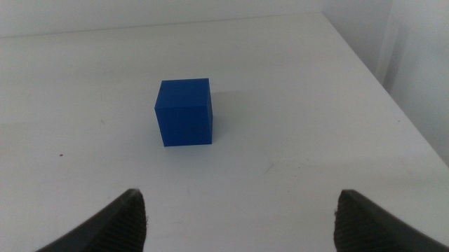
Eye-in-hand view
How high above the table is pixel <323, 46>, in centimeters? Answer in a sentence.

Relative to the table, the height of pixel <323, 46> is 0.0 centimetres.

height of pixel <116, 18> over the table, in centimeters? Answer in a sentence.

Relative to the table, the height of pixel <116, 18> is 2.0 centimetres.

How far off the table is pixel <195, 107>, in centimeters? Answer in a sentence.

Relative to the table, the height of pixel <195, 107> is 4.9 centimetres.

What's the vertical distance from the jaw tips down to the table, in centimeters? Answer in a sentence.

The fingertips are 12.2 centimetres off the table.

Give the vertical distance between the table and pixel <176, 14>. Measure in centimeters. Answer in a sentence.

Pixel <176, 14> is 1.8 centimetres above the table.

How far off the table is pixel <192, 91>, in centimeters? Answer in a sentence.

Relative to the table, the height of pixel <192, 91> is 5.1 centimetres.

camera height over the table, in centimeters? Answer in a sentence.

The camera is 22.1 centimetres above the table.

